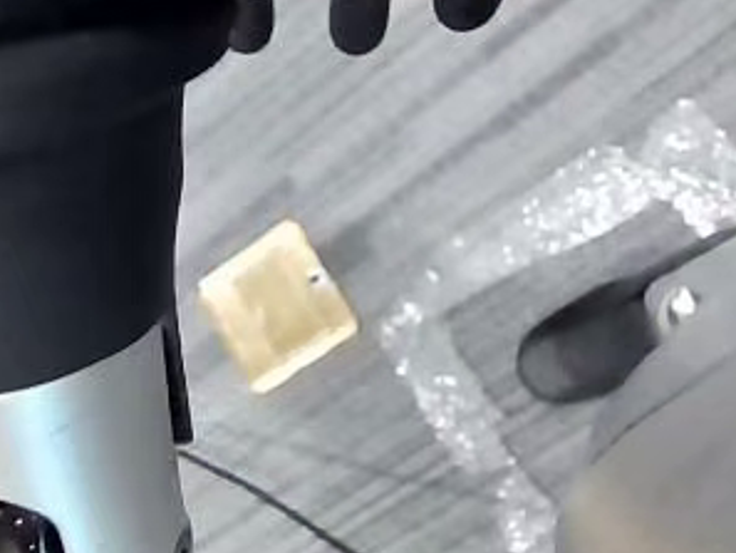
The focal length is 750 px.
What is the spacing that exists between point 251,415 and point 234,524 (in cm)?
9.6

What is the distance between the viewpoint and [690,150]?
591 millimetres

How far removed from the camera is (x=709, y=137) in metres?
0.59

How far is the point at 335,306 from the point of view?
2.074ft

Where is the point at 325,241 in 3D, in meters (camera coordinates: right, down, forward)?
(-0.036, -0.030, 0.636)

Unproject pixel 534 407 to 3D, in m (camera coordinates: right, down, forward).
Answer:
(0.120, 0.096, 0.608)

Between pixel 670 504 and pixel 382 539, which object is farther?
pixel 382 539

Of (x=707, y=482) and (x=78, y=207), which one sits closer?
(x=78, y=207)

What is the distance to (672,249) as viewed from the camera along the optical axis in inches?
23.28

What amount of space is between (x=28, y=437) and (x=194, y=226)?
617 mm

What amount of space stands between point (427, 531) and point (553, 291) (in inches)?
8.31

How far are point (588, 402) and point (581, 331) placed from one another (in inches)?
2.11

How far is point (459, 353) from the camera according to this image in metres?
0.62

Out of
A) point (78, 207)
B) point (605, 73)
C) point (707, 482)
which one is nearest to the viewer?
point (78, 207)

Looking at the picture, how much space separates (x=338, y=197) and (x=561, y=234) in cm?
17.3

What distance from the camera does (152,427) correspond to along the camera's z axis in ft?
0.21

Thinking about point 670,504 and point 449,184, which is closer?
point 670,504

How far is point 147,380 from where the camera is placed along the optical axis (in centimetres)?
6.3

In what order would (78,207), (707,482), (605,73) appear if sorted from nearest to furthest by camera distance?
(78,207)
(707,482)
(605,73)

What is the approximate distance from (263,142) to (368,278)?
0.486ft

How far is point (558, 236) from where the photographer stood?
605mm

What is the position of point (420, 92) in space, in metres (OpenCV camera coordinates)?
(0.041, -0.150, 0.620)

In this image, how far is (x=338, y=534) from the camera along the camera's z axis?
64.2cm
